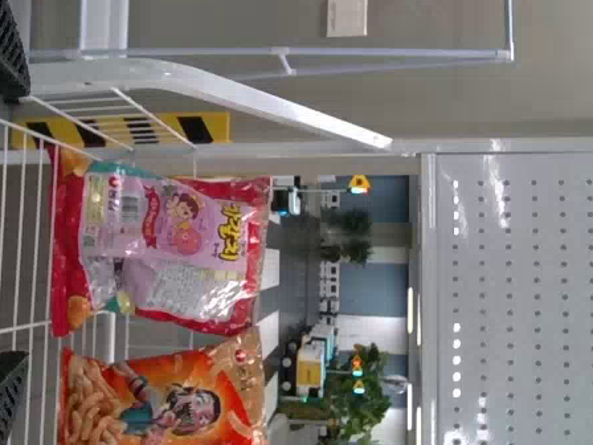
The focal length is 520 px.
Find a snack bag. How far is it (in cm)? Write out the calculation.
Pixel: (163, 427)
Edge pixels: (57, 440), (263, 417)
Span in pixels = √((263 − 57)² + (440 − 417)²) = 207 px
Real span ≈ 20.6 cm
Depth = focal length × real span ÷ span in pixels = 520 × 20.6 ÷ 207 = 51.7 cm
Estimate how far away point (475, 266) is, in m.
0.517
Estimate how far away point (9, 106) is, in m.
1.789
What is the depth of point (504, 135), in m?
1.511
